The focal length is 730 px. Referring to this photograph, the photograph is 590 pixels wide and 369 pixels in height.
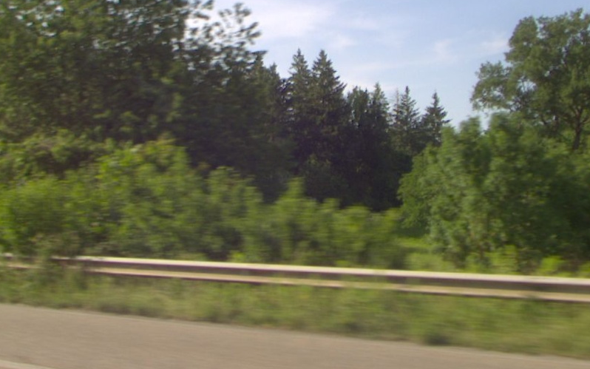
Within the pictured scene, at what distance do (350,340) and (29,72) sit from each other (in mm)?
17571

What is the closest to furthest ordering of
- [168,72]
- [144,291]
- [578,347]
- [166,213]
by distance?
[578,347] → [144,291] → [166,213] → [168,72]

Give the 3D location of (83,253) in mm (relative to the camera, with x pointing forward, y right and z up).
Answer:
(12923, -3873, -1206)

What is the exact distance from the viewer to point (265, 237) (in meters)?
12.9

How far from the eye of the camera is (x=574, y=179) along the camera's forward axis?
36796 mm

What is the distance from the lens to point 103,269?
1248 centimetres

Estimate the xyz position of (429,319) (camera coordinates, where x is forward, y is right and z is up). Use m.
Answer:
(9.06, 1.62, -1.59)

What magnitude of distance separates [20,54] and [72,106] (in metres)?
2.22

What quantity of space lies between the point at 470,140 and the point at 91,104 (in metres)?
19.6

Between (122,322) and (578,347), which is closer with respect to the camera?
(578,347)

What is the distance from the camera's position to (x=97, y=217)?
15.0 metres

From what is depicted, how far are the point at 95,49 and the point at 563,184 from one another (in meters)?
23.8

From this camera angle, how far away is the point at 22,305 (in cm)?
1198

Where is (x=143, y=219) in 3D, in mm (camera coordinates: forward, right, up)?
(13140, -2798, -626)

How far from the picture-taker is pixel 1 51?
1905 cm

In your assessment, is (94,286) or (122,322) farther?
(94,286)

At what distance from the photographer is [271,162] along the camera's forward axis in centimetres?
2368

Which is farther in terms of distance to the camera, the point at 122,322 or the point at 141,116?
the point at 141,116

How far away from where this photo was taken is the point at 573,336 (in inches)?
336

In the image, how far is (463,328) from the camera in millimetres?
9124

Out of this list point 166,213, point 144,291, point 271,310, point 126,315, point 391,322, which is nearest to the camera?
point 391,322

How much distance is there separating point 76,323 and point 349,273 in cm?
398

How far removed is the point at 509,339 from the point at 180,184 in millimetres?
6952
